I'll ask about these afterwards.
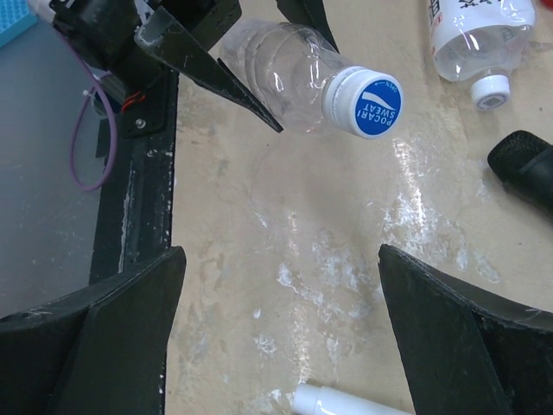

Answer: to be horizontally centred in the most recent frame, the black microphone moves left.
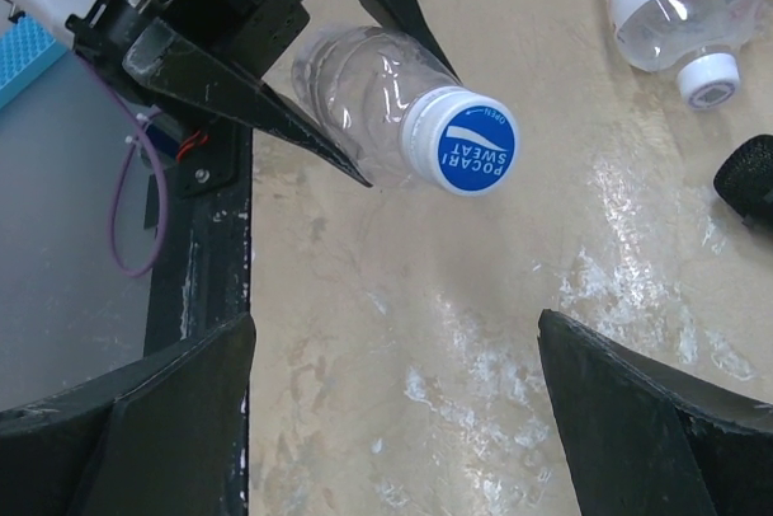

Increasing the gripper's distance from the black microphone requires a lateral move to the left.
